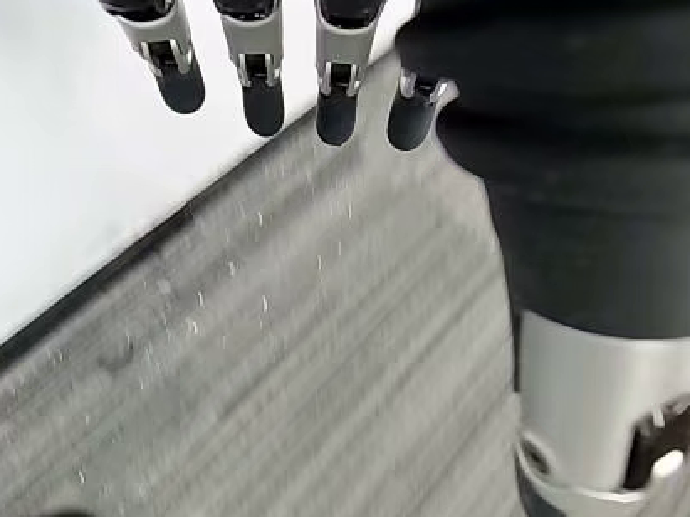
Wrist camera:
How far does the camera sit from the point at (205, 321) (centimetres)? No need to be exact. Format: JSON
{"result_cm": 60}
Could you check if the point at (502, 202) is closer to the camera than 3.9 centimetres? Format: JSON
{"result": false}
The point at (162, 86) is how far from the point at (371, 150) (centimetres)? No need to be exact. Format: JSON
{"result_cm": 61}
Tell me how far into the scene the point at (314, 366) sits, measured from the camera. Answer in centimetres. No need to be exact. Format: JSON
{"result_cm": 63}
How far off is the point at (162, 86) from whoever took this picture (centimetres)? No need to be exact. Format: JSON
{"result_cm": 15}
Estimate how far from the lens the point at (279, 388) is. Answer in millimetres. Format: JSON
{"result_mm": 611}
